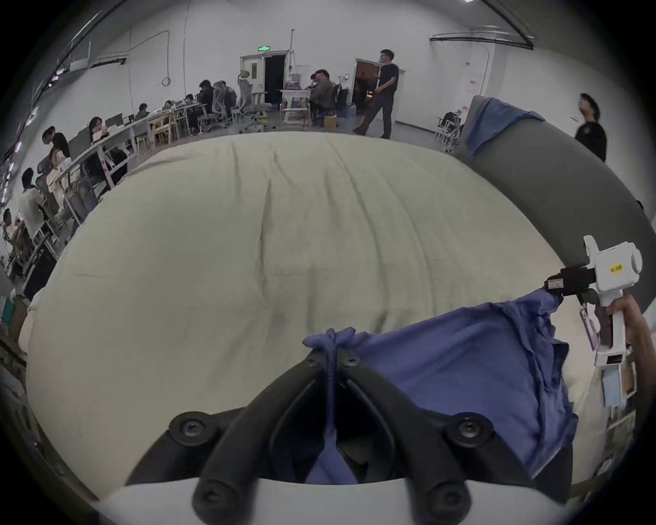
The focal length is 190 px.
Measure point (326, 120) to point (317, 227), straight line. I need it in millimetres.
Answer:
3566 millimetres
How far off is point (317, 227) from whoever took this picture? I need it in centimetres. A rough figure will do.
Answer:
36 centimetres
